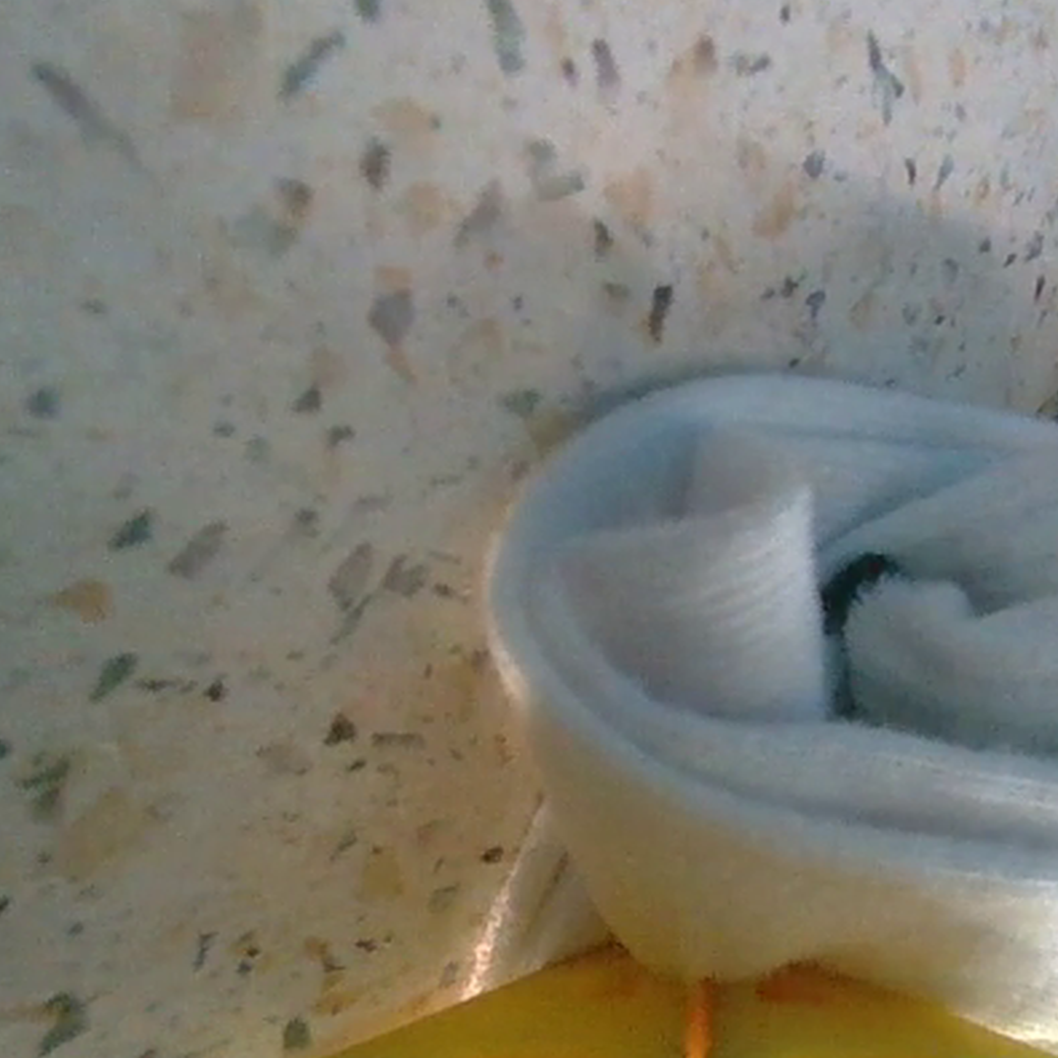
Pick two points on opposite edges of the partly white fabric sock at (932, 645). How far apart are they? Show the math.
True size ~ 4.6 cm
Edge pixels: (843, 971), (997, 413)
Size in the image = sqrt((997 - 843)**2 + (971 - 413)**2) = 579 px
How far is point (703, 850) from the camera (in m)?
0.066
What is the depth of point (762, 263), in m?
0.073
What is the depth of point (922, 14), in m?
0.076
